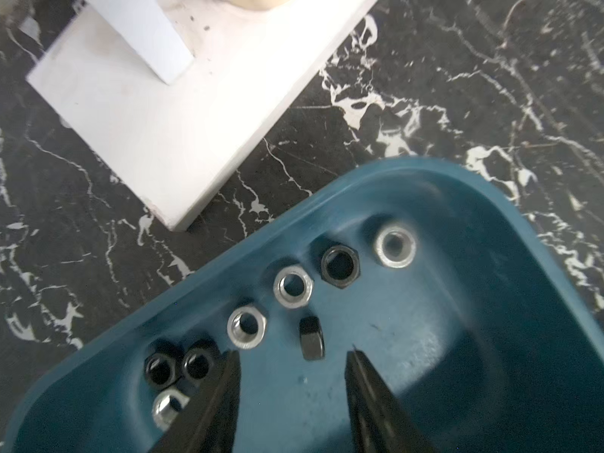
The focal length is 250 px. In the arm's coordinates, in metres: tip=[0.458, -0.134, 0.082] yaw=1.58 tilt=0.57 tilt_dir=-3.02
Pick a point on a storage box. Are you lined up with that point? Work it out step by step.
Storage box: pixel (506, 207)
Where the gripper would land: (302, 321)
Offset right in the picture ≈ 0.082 m
Offset up in the picture ≈ 0.054 m
Picture right, in the arm's axes = (cos(yaw), sin(yaw)) = (cos(1.58), sin(1.58)) = (-0.009, 1.000)
Picture up, in the arm's axes = (-sin(yaw), cos(yaw)) = (-1.000, -0.009)
Move = offset right × picture right + offset up × picture up = 0.082 × (-0.009, 1.000) + 0.054 × (-1.000, -0.009) = (-0.055, 0.082) m
New position = tip + move = (0.458, -0.134) + (-0.055, 0.082) = (0.403, -0.052) m
Length of the move = √((-0.055)² + 0.082²) = 0.099 m
Lined up (within 0.02 m)? 0.099 ≥ 0.02, so no
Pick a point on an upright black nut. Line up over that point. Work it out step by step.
Upright black nut: pixel (311, 338)
Where the gripper would land: (302, 321)
Offset right in the picture ≈ 0.006 m
Offset up in the picture ≈ -0.007 m
Picture right, in the arm's axes = (cos(yaw), sin(yaw)) = (cos(1.58), sin(1.58)) = (-0.009, 1.000)
Picture up, in the arm's axes = (-sin(yaw), cos(yaw)) = (-1.000, -0.009)
Move = offset right × picture right + offset up × picture up = 0.006 × (-0.009, 1.000) + (-0.007) × (-1.000, -0.009) = (0.007, 0.006) m
New position = tip + move = (0.458, -0.134) + (0.007, 0.006) = (0.465, -0.128) m
Length of the move = √(0.007² + 0.006²) = 0.009 m
Lined up before moving (within 0.02 m)? 0.009 < 0.02, so yes
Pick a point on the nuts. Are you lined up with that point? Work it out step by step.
Nuts: pixel (293, 285)
Where the gripper would land: (302, 321)
Offset right in the picture ≈ -0.006 m
Offset up in the picture ≈ 0.018 m
Picture right, in the arm's axes = (cos(yaw), sin(yaw)) = (cos(1.58), sin(1.58)) = (-0.009, 1.000)
Picture up, in the arm's axes = (-sin(yaw), cos(yaw)) = (-1.000, -0.009)
Move = offset right × picture right + offset up × picture up = -0.006 × (-0.009, 1.000) + 0.018 × (-1.000, -0.009) = (-0.018, -0.006) m
New position = tip + move = (0.458, -0.134) + (-0.018, -0.006) = (0.440, -0.140) m
Length of the move = √((-0.018)² + (-0.006)²) = 0.019 m
Lined up (within 0.02 m)? 0.019 < 0.02, so yes
